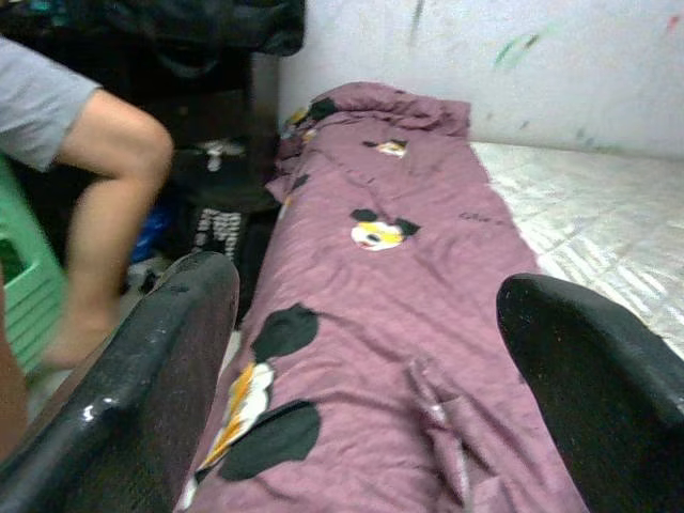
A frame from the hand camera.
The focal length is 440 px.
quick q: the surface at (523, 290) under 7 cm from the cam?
no
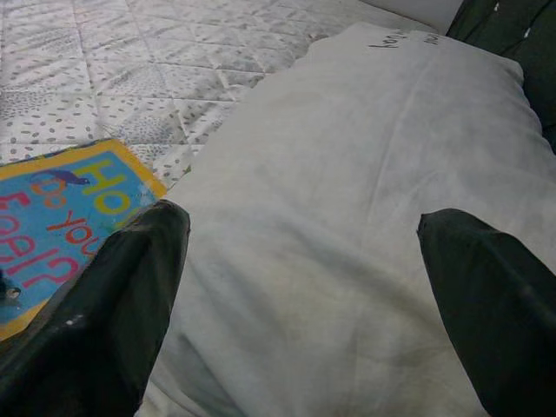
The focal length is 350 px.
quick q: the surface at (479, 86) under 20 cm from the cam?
no
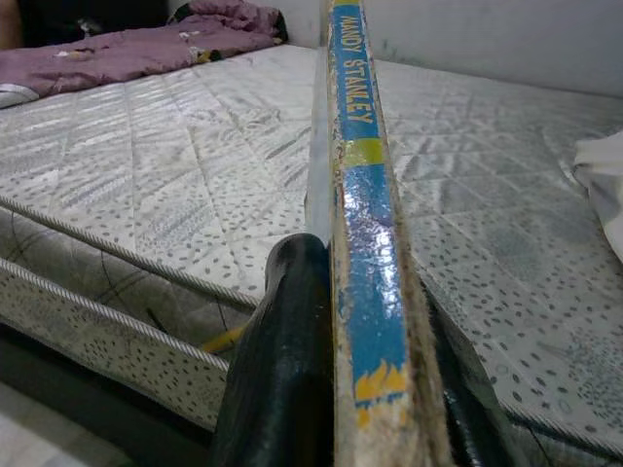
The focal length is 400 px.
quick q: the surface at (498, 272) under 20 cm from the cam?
no
